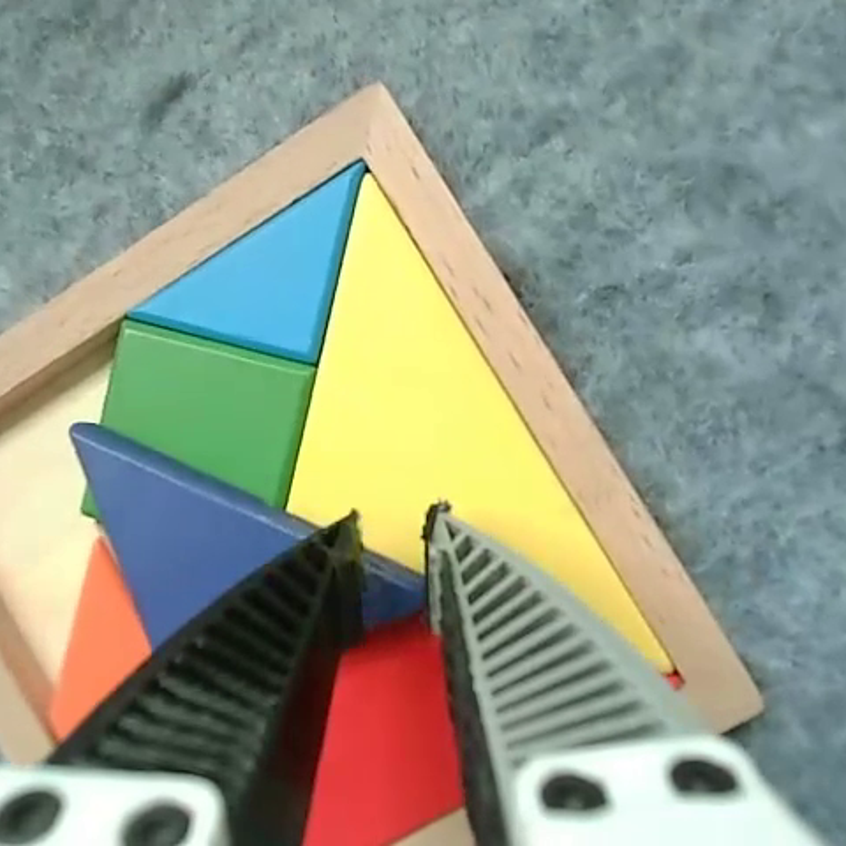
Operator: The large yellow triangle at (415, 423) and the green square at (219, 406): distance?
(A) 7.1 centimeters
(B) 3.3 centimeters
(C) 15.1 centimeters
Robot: B
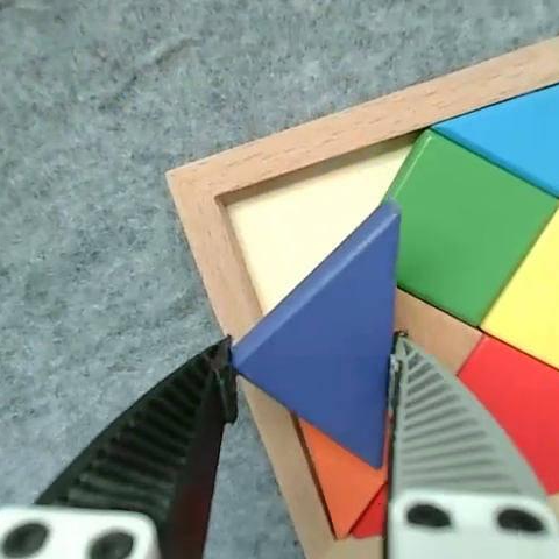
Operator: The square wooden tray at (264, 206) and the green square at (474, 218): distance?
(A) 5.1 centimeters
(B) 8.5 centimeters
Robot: A
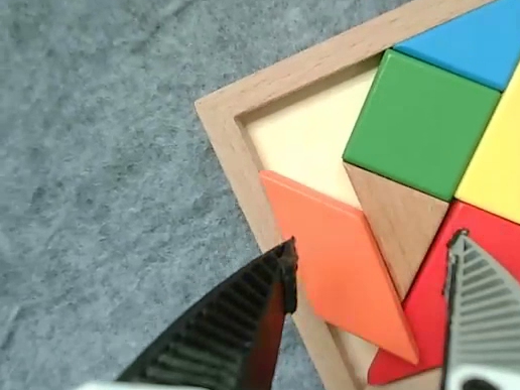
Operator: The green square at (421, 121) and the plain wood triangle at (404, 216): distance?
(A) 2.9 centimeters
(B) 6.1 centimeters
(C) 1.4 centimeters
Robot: A
